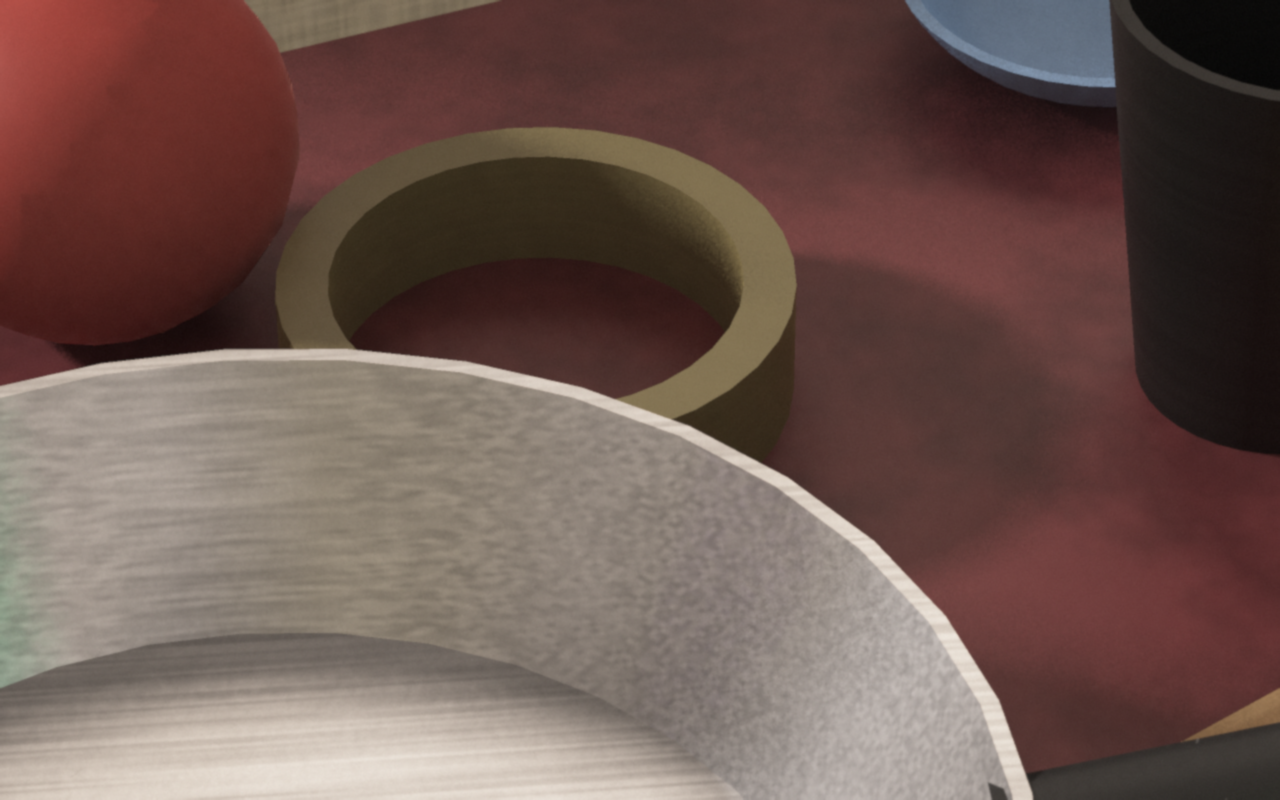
With pixel (x=537, y=682) as zero, what's the depth of pixel (x=1102, y=109)?
Around 5.4 inches.
Checking: how far is pixel (x=1126, y=186) from my camera right now?
Around 30.5 inches.
Find the distance between pixel (x=200, y=374) and the camera.
Around 29.0 inches.
What depth does the camera see pixel (x=1074, y=411) at?
Around 31.4 inches.
What is the depth value of pixel (x=960, y=218)?
Around 33.3 inches.
